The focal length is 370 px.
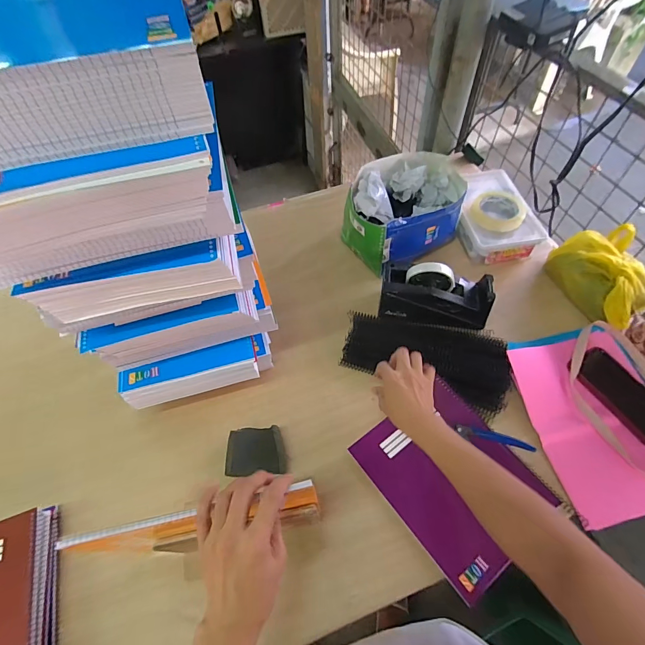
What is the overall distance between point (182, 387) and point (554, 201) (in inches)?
33.34

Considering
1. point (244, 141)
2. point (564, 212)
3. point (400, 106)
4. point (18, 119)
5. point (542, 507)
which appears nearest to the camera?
point (18, 119)

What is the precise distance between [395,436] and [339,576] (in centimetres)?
21.0

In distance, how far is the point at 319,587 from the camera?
511 mm

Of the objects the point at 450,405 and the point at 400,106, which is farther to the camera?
the point at 400,106

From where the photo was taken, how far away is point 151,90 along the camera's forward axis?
9.96 inches

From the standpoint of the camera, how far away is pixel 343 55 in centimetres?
168.0

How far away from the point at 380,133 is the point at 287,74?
3.815 feet

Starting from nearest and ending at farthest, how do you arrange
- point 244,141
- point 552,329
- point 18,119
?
point 18,119
point 552,329
point 244,141

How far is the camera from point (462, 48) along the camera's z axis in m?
0.866

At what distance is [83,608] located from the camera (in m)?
0.491

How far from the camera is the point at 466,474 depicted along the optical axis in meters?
0.423

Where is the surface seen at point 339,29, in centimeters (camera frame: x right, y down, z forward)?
(7.9, -133.9, 166.7)

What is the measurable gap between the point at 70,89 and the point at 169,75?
0.211 ft

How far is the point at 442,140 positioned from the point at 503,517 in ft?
3.263

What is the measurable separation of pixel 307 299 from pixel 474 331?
0.335 m

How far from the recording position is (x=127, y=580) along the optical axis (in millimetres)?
508

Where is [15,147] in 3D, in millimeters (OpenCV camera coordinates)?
(-216, -123, 256)

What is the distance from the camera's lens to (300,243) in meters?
0.857

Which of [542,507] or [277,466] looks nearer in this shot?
[542,507]

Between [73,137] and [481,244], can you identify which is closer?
[73,137]

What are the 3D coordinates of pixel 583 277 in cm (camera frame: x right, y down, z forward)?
(49.2, -8.5, 68.9)

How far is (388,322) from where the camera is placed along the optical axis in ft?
2.312
